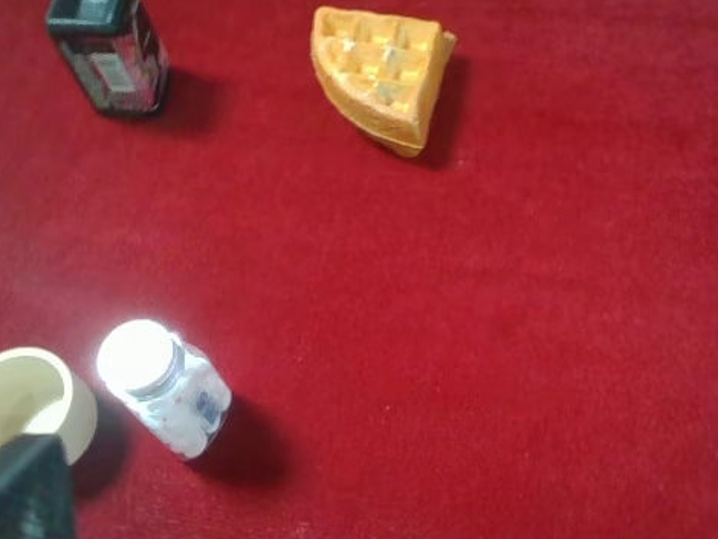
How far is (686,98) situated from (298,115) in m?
0.23

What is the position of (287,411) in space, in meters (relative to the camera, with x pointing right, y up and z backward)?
(-0.035, -0.070, -0.460)

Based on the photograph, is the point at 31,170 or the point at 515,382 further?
the point at 31,170

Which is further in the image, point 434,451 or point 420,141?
point 420,141

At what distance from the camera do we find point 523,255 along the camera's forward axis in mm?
485

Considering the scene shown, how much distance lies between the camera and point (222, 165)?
1.760ft

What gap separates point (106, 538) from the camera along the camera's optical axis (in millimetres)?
443

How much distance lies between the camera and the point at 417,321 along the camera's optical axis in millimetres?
474

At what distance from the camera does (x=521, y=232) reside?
491 millimetres

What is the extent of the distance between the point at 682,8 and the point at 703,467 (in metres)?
0.28

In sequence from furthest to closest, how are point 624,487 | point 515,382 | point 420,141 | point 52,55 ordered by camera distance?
point 52,55
point 420,141
point 515,382
point 624,487

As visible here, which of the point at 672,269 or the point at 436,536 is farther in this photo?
the point at 672,269

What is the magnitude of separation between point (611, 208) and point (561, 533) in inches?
6.91

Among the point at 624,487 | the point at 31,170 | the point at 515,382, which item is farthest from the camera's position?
the point at 31,170

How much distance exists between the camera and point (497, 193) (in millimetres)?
505

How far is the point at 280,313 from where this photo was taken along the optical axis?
48.7 cm

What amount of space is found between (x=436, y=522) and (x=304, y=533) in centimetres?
6.1

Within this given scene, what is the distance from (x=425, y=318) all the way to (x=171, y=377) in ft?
0.46

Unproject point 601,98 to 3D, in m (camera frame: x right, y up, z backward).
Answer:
(0.140, 0.099, -0.527)

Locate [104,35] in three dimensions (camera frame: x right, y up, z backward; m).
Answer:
(-0.134, 0.123, -0.493)

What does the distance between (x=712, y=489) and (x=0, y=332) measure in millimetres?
367

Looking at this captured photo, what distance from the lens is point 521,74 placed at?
0.54 metres

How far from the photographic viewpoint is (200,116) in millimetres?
556
